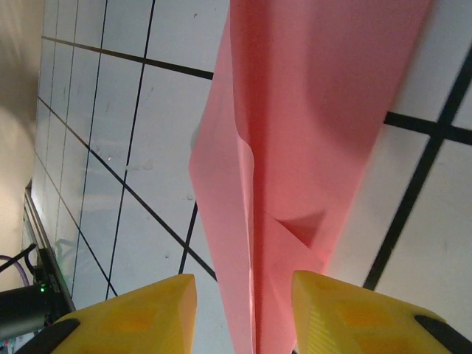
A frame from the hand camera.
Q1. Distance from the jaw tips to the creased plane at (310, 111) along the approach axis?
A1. 1.8 inches forward.

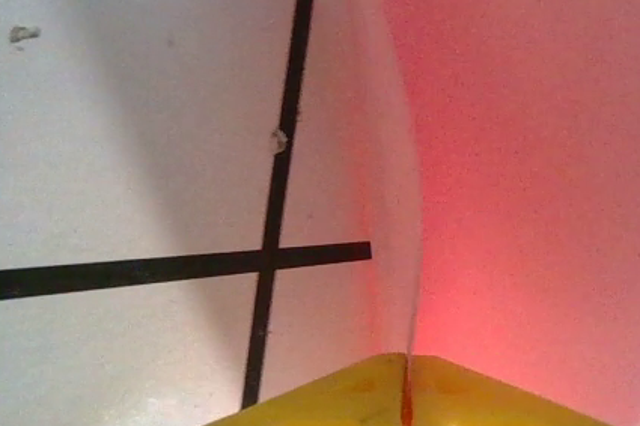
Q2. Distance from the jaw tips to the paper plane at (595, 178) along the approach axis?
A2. 1.0 inches forward.

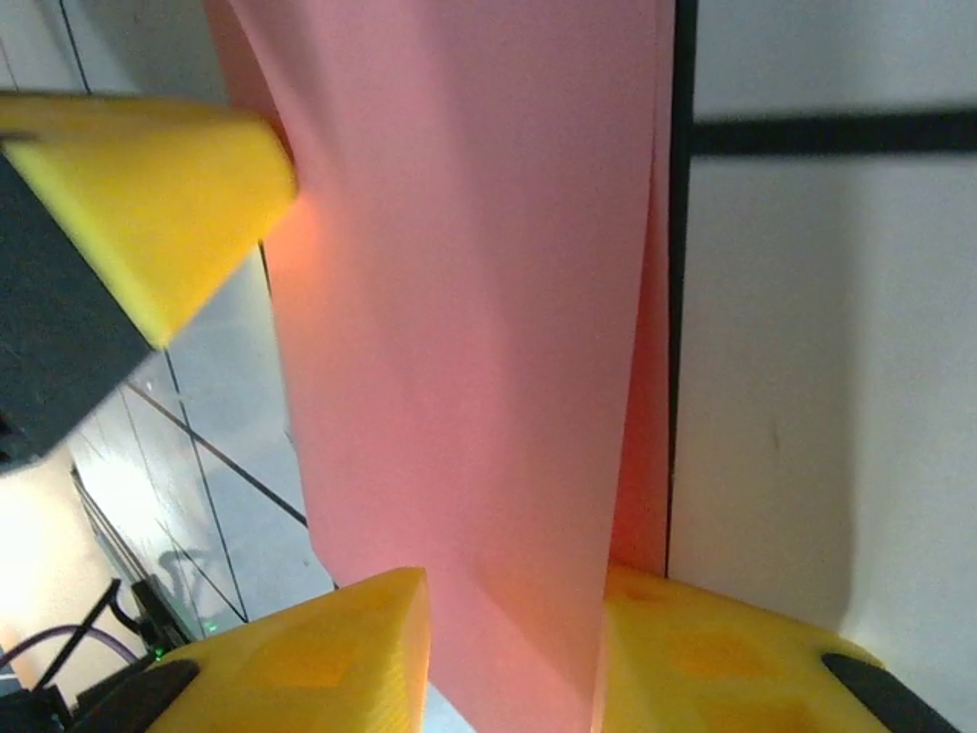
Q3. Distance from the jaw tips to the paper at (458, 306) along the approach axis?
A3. 0.8 inches forward.

